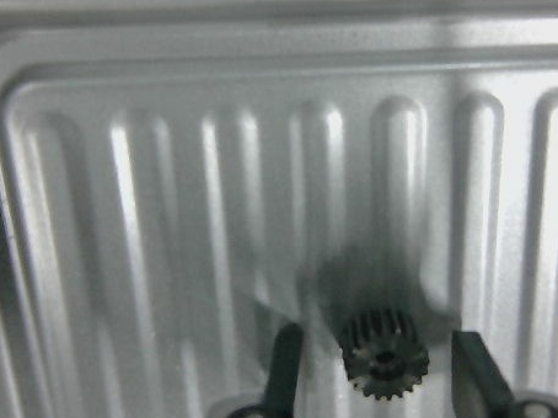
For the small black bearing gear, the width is 0.8 inches.
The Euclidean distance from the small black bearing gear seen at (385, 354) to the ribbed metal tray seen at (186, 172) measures 2.7 inches.
